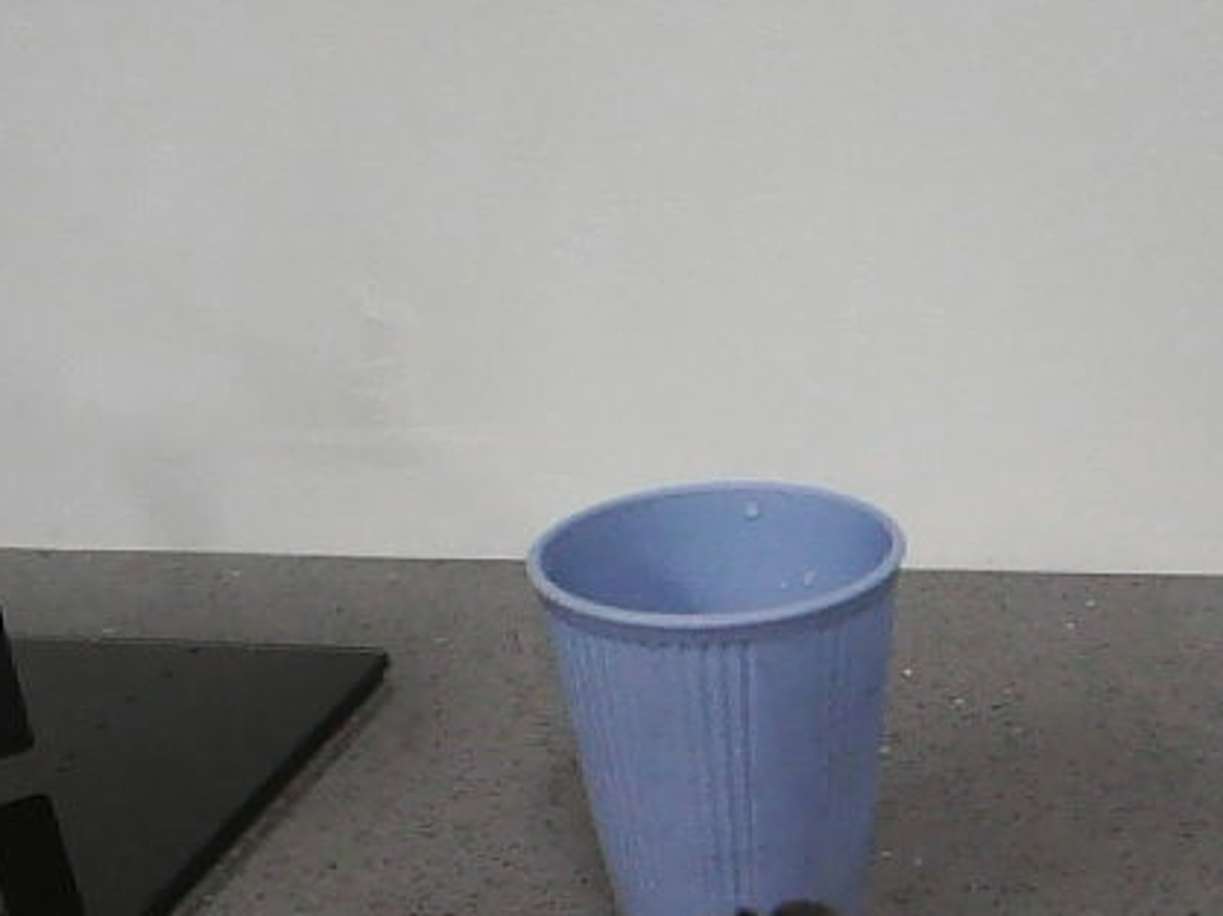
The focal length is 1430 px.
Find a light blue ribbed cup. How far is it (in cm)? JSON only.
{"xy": [683, 674], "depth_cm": 27.9}
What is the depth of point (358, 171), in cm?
53.8
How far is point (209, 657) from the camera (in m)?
0.505
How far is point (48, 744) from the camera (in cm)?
45.5
